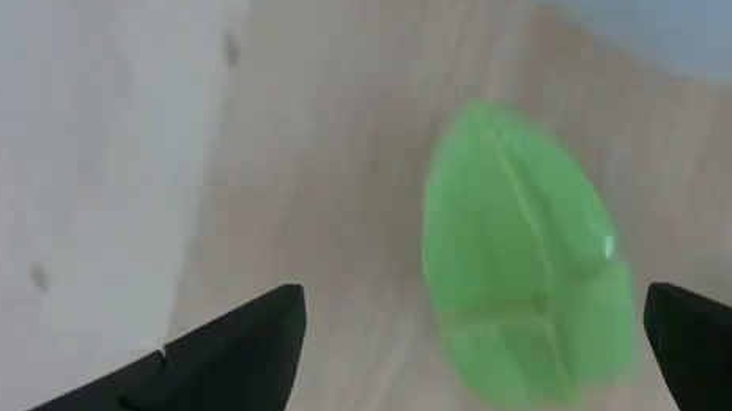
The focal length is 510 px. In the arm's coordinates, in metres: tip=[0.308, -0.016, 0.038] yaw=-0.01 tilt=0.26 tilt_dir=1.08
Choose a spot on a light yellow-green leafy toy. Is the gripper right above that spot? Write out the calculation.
Light yellow-green leafy toy: pixel (547, 340)
Spot straight below the gripper: (449, 267)
Gap right in the picture ≈ 0.018 m
Gap up in the picture ≈ -0.010 m
Picture right, in the arm's axes = (cos(yaw), sin(yaw)) = (cos(-0.01), sin(-0.01)) = (1.000, -0.010)
Picture up, in the arm's axes = (-sin(yaw), cos(yaw)) = (0.010, 1.000)
Move = gap right · picture right + gap up · picture up = 0.018 · (1.000, -0.010) + (-0.010) · (0.010, 1.000) = (0.018, -0.010) m
New position = tip + move = (0.308, -0.016) + (0.018, -0.010) = (0.326, -0.026) m
Distance to move = √(0.018² + (-0.010)²) = 0.021 m
Lined up (within 0.02 m)? 0.021 ≥ 0.02, so no
